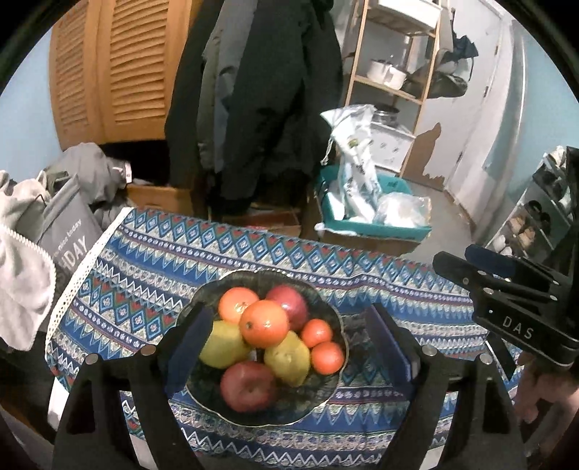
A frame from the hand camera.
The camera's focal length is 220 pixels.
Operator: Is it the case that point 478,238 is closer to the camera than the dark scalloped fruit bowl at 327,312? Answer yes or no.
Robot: No
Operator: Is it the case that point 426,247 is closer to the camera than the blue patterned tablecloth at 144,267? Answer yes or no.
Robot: No
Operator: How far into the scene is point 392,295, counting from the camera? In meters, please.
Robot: 0.385 m
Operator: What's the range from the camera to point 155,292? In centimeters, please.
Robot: 33.9 cm
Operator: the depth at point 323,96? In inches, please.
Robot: 19.6 in
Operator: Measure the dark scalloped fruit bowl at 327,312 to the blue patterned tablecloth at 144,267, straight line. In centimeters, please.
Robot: 34.3 cm
